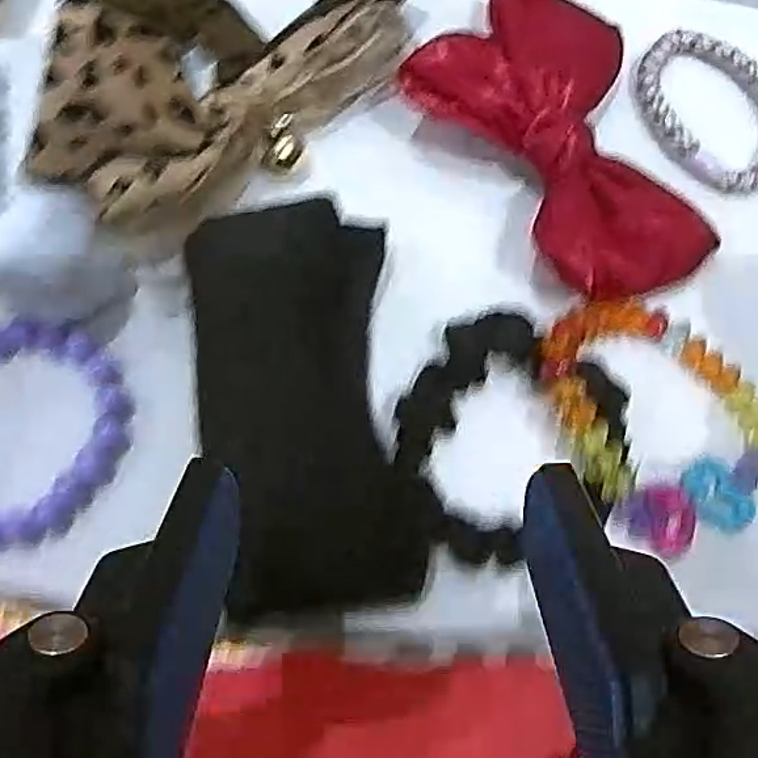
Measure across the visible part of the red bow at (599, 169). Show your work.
Real span ≈ 9.5 cm
Endpoints: (485, 32), (689, 277)
Span in pixels = √((689 - 485)² + (277 - 32)²) = 319 px
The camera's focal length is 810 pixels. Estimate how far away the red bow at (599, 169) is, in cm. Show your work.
Distance = focal length · real span / span in pixels = 810 · 9.5 / 319 = 24.1 cm
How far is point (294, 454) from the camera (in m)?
0.178
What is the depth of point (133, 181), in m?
0.190
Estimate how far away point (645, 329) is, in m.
0.218
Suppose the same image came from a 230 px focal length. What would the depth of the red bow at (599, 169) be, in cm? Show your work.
Distance = focal length · real span / span in pixels = 230 · 9.5 / 319 = 6.8 cm
